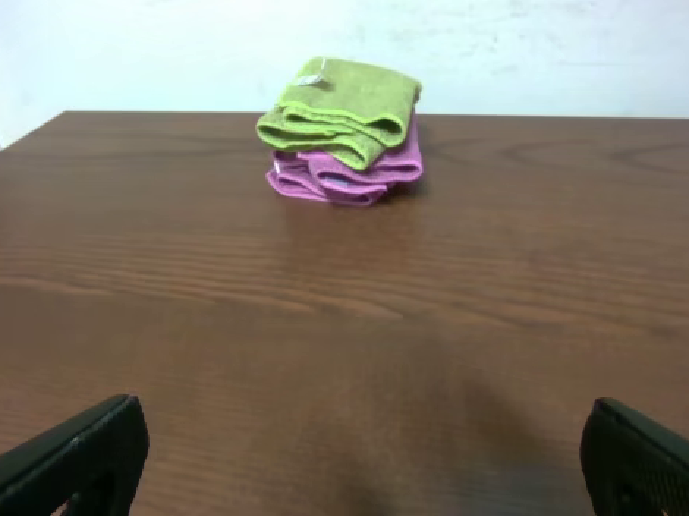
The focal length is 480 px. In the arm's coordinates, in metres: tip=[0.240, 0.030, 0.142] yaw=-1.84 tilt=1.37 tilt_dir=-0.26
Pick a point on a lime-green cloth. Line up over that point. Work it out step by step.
Lime-green cloth: pixel (342, 115)
Where the gripper would land: below the image
Error right in the image ≈ -0.019 m
Error up in the image ≈ 0.321 m
Image right, in the arm's axes = (cos(yaw), sin(yaw)) = (cos(-1.84), sin(-1.84)) = (-0.266, -0.964)
Image up, in the arm's axes = (-sin(yaw), cos(yaw)) = (0.964, -0.266)
Move = error right × image right + error up × image up = -0.019 × (-0.266, -0.964) + 0.321 × (0.964, -0.266) = (0.314, -0.067) m
Target = tip + move = (0.240, 0.030) + (0.314, -0.067) = (0.554, -0.037) m
Distance to move = √(0.314² + (-0.067)²) = 0.321 m
Already lined up (within 0.02 m)? 0.321 ≥ 0.02, so no
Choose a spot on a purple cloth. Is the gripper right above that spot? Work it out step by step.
Purple cloth: pixel (308, 176)
Where the gripper would land: below the image
Error right in the image ≈ -0.053 m
Error up in the image ≈ 0.325 m
Image right, in the arm's axes = (cos(yaw), sin(yaw)) = (cos(-1.84), sin(-1.84)) = (-0.266, -0.964)
Image up, in the arm's axes = (-sin(yaw), cos(yaw)) = (0.964, -0.266)
Move = error right × image right + error up × image up = -0.053 × (-0.266, -0.964) + 0.325 × (0.964, -0.266) = (0.327, -0.035) m
Target = tip + move = (0.240, 0.030) + (0.327, -0.035) = (0.567, -0.005) m
Distance to move = √(0.327² + (-0.035)²) = 0.329 m
Lined up (within 0.02 m)? 0.329 ≥ 0.02, so no
